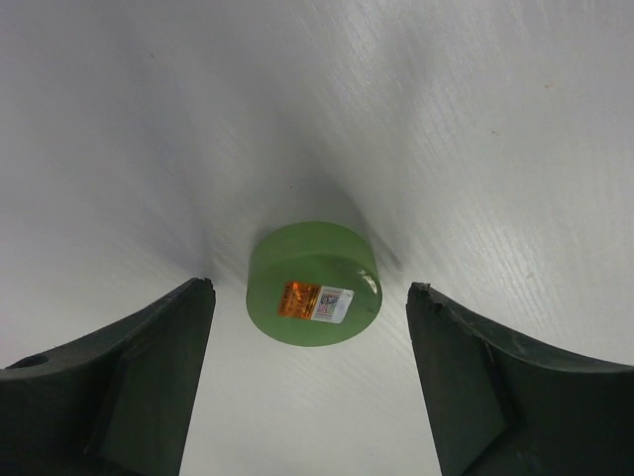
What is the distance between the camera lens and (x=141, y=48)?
101 mm

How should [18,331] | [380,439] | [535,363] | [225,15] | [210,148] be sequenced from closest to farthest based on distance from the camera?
1. [535,363]
2. [225,15]
3. [210,148]
4. [18,331]
5. [380,439]

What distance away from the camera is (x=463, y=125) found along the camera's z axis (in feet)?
0.39

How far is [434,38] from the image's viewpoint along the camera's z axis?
0.338 feet

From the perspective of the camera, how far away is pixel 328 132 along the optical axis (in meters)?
0.12

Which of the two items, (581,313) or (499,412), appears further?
(581,313)

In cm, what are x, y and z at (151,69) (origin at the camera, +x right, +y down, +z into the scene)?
(-4.5, -4.6, 10.5)

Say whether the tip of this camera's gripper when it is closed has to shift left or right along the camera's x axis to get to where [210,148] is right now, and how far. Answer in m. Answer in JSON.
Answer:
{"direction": "left", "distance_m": 0.030}

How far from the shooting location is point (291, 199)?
13.2 centimetres

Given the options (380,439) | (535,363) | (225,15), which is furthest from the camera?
(380,439)

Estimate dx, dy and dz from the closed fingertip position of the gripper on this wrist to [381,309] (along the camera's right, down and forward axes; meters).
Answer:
(0.031, 0.012, 0.019)

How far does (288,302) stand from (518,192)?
89 mm

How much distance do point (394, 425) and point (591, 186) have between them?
17.2 centimetres

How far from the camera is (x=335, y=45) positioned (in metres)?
0.10

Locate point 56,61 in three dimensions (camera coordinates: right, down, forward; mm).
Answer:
(-69, -47, 102)

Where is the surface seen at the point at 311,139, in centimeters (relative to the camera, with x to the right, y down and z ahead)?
(-0.2, -3.1, 11.9)

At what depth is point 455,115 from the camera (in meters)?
0.12

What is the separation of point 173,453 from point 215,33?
0.12 m

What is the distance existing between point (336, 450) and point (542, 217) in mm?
196

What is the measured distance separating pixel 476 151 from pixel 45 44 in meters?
0.13

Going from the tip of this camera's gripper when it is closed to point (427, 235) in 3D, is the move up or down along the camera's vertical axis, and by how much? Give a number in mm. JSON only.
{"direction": "up", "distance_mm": 20}

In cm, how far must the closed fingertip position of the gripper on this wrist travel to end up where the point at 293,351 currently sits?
4.9

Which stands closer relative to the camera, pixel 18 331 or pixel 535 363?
pixel 535 363

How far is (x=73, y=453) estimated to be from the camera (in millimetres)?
67

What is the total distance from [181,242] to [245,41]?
0.07 meters

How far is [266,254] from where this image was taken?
0.13 metres

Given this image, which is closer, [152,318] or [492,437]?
[492,437]
